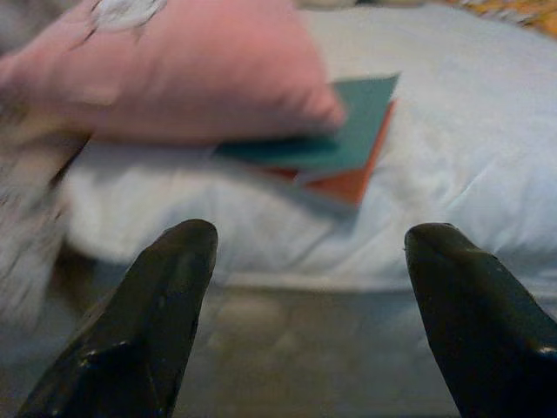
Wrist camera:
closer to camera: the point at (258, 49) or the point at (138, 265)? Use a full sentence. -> Between the point at (258, 49) and the point at (138, 265), the one closer to the camera is the point at (138, 265).
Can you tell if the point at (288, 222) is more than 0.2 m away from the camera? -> yep
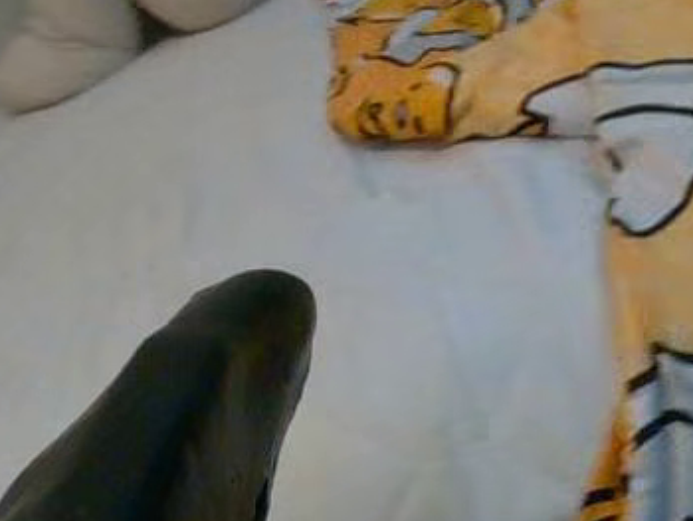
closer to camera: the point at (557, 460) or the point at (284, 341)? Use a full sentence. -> Between the point at (557, 460) and the point at (284, 341), the one closer to the camera is the point at (284, 341).
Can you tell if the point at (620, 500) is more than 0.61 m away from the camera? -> nope
